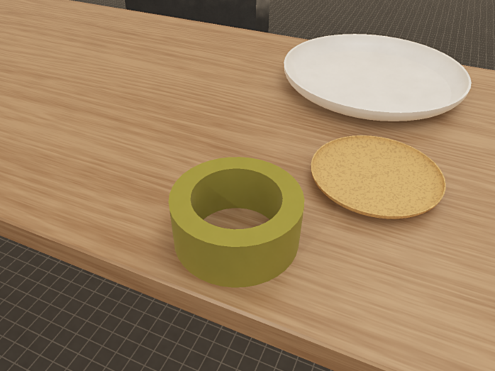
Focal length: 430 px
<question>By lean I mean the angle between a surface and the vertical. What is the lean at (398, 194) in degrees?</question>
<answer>90</answer>
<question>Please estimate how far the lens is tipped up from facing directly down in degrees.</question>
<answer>50</answer>
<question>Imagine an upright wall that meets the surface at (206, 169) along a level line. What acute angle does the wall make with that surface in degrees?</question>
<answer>90</answer>
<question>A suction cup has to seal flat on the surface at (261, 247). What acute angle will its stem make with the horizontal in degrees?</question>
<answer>1</answer>
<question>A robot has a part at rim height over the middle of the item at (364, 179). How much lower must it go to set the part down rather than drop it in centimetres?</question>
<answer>1</answer>
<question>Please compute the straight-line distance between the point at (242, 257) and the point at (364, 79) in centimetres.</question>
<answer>40</answer>
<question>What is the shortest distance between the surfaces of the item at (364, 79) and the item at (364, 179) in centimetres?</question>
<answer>3</answer>
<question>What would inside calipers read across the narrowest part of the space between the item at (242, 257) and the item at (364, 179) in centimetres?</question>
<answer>4</answer>
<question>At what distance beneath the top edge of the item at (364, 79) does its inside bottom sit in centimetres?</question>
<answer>2</answer>
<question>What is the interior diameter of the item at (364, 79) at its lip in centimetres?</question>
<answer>24</answer>
